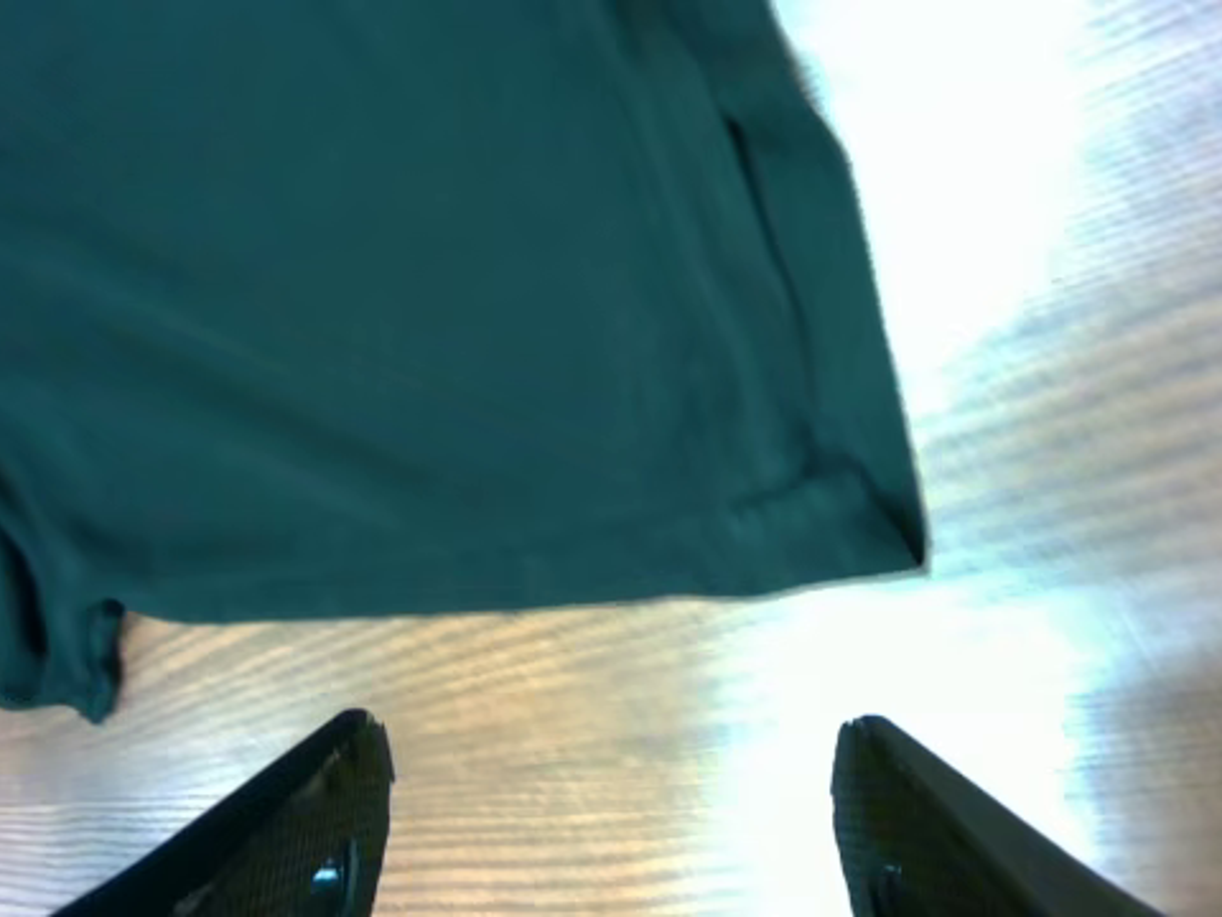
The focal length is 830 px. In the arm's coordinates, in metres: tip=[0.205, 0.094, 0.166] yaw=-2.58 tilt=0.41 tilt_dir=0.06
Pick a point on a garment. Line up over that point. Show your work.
Garment: at (342, 301)
Where the gripper would land: (817, 446)
Offset right in the picture ≈ -0.181 m
Offset up in the picture ≈ 0.038 m
Picture right, in the arm's axes = (cos(yaw), sin(yaw)) = (cos(-2.58), sin(-2.58)) = (-0.846, -0.533)
Picture up, in the arm's axes = (-sin(yaw), cos(yaw)) = (0.533, -0.846)
Move = offset right × picture right + offset up × picture up = -0.181 × (-0.846, -0.533) + 0.038 × (0.533, -0.846) = (0.173, 0.064) m
Goal = tip + move = (0.205, 0.094) + (0.173, 0.064) = (0.378, 0.158) m
Distance to move = √(0.173² + 0.064²) = 0.184 m
Already lined up (within 0.02 m)? 0.184 ≥ 0.02, so no
